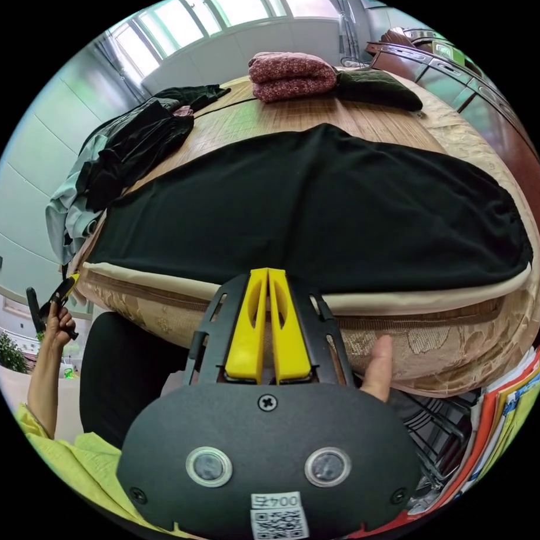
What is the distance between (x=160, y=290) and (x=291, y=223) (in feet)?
0.603

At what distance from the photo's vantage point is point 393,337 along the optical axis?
0.116m

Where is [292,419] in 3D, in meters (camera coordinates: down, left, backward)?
(0.046, -0.007, -0.038)

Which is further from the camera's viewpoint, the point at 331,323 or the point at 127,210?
the point at 127,210

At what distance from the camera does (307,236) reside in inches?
6.42

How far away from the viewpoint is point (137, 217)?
266 millimetres

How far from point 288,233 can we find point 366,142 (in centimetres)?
20.9

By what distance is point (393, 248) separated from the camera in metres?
0.133

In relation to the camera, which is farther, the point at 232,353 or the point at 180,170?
the point at 180,170

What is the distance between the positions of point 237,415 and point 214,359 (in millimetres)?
27

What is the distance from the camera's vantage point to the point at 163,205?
9.70 inches

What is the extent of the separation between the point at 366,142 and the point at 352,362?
0.979ft

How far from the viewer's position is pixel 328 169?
7.25 inches

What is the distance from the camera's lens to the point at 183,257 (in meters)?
0.190

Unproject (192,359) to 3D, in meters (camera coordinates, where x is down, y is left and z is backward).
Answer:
(0.040, 0.035, -0.062)

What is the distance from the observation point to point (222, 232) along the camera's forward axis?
19.1cm

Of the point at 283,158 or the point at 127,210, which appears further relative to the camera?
the point at 127,210

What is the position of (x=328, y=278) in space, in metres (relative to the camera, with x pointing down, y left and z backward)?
(0.008, -0.053, -0.144)

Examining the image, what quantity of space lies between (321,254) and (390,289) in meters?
0.073

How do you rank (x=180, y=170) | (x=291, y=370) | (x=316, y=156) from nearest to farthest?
(x=291, y=370)
(x=316, y=156)
(x=180, y=170)

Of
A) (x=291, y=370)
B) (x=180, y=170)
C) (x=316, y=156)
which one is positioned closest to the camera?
(x=291, y=370)

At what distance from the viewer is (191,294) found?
0.542ft

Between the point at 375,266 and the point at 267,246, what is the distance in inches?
4.25
